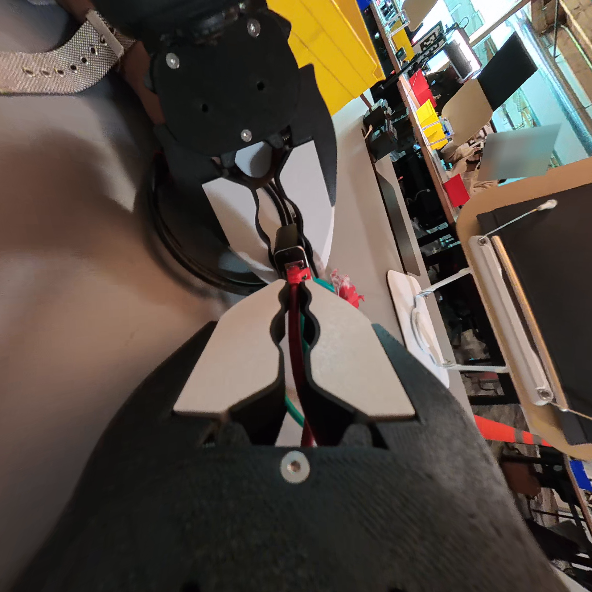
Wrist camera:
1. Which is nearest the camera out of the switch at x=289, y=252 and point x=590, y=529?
switch at x=289, y=252
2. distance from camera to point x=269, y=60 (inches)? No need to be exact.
5
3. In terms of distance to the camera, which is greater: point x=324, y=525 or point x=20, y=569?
point x=20, y=569
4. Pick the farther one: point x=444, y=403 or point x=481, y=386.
point x=481, y=386
